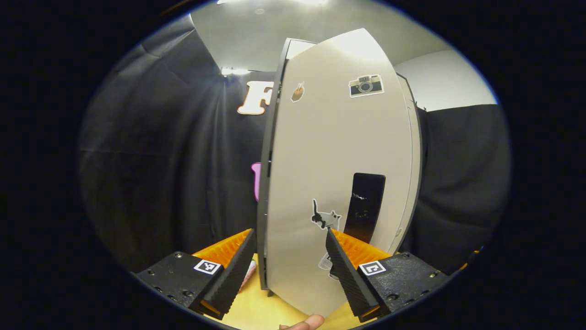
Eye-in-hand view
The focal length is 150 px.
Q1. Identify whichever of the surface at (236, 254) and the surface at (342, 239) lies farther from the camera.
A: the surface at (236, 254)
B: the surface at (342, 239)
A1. B

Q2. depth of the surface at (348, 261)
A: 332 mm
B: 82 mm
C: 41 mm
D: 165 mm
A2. B

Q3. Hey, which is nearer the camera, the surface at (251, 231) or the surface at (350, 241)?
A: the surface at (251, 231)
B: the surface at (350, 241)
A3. B

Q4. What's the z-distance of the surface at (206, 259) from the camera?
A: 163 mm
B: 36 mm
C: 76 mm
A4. C

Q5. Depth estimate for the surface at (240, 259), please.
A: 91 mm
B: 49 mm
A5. A

